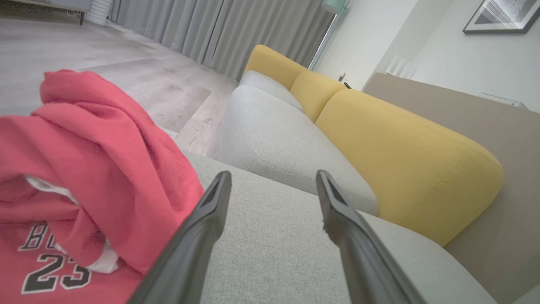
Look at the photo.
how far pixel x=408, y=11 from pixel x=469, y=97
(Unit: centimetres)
110.5cm.

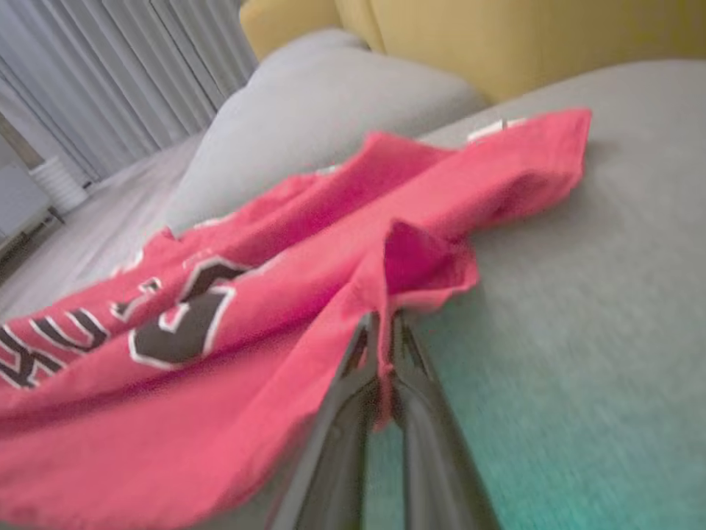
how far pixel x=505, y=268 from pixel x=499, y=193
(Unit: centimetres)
3.5cm.

